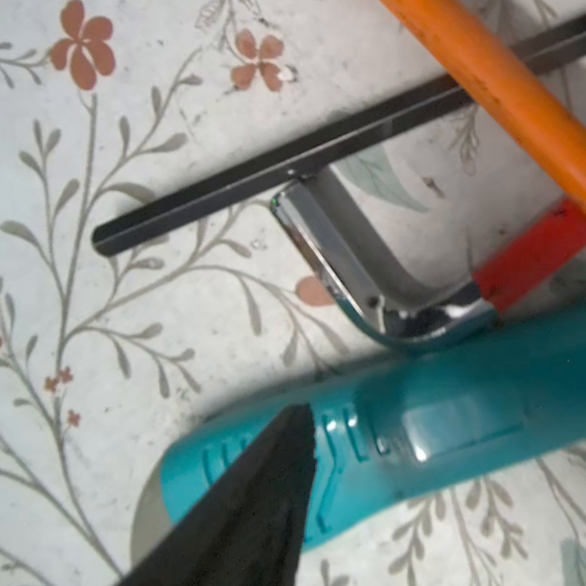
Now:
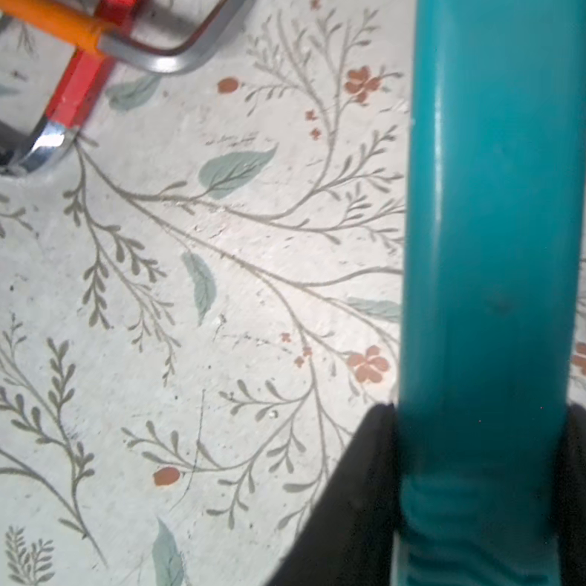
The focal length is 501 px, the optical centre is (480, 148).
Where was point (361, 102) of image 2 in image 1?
out of view
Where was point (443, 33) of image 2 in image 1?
moved
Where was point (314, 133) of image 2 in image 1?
out of view
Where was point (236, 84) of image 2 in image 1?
out of view
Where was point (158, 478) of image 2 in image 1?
out of view
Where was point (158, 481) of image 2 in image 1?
out of view
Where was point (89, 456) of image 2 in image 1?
out of view
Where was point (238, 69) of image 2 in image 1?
out of view
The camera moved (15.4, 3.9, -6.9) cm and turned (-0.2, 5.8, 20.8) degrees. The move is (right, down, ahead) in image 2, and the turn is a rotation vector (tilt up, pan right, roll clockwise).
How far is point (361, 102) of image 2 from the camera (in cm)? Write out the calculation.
In image 1: out of view, so can't triangulate
Depth ≈ 19.1 cm
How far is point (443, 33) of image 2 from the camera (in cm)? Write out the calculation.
In image 1: it moved, so can't triangulate
Depth ≈ 7.3 cm
